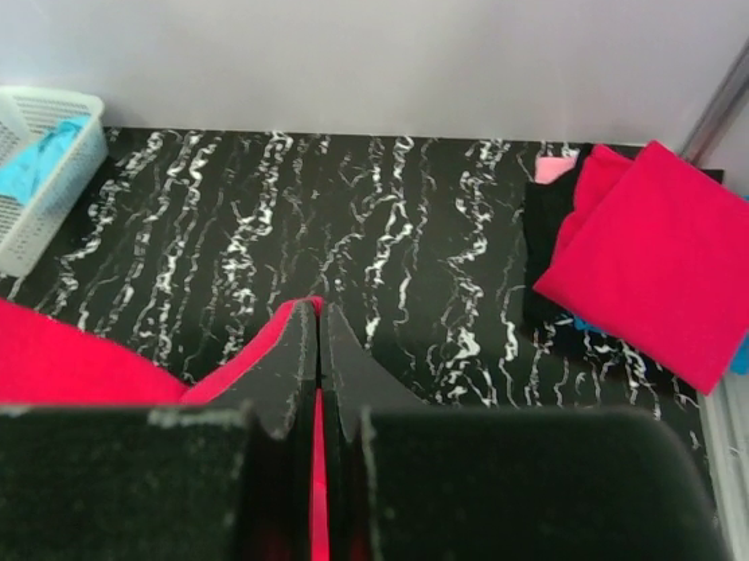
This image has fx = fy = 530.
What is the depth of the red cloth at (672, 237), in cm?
59.1
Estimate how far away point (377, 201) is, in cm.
81.3
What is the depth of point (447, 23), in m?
0.686
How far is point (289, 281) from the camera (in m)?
0.759
